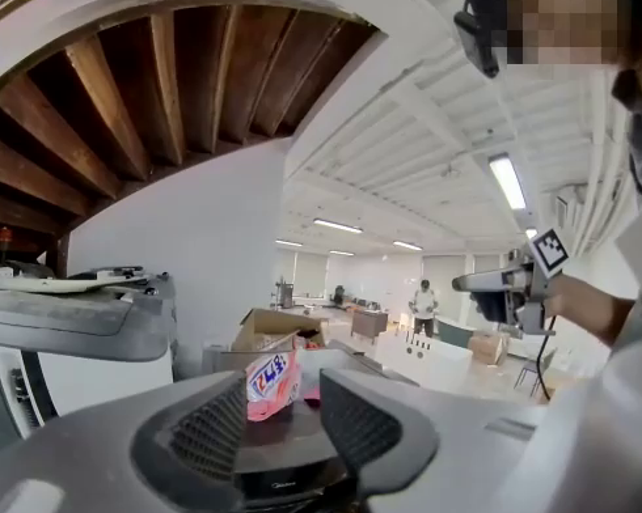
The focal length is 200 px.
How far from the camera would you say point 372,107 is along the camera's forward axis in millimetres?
1215

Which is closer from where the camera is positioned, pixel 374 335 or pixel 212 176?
pixel 212 176

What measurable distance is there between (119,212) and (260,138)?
1.30 meters

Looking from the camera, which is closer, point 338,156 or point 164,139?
point 164,139

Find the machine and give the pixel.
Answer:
(283, 469)

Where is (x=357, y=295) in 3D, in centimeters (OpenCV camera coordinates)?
(129.1, 134.8, 692.8)

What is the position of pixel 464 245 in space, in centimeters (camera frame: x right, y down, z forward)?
(373.8, -34.8, 474.7)

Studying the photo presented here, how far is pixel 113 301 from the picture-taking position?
31.0cm

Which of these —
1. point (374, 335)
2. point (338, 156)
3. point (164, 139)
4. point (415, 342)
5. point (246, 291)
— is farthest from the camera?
point (374, 335)

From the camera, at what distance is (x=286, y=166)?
82.08 inches

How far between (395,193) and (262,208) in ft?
7.26

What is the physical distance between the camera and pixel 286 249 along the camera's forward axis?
20.549 ft

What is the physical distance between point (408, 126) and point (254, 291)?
2.03 metres

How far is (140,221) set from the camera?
1.09m

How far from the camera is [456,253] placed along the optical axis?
16.969 ft

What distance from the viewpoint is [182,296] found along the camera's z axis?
1259 millimetres

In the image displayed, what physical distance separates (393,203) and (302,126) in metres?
2.34

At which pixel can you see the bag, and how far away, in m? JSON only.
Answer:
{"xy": [271, 385], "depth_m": 0.396}

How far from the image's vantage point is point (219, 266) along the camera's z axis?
1434mm
